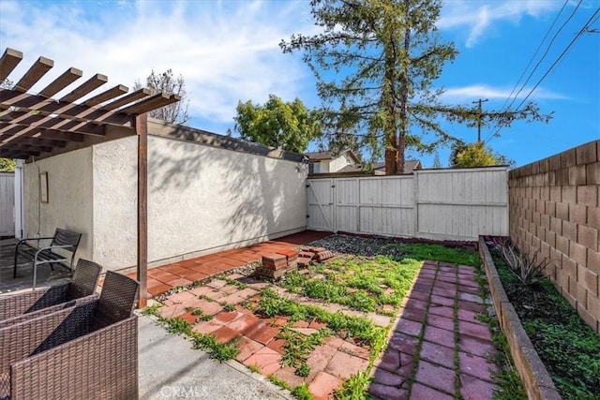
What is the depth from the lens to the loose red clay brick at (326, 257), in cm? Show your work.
Edge pixels: (315, 259), (334, 252)
Physical span parallel to the image plane ≈ 41.2 cm
Span in the image = √((334 − 315)² + (259 − 252)²) = 20 px
Focal length ≈ 270 px
Depth = focal length × physical span ÷ span in the image = 270 × 41.2 ÷ 20 = 556.2 cm
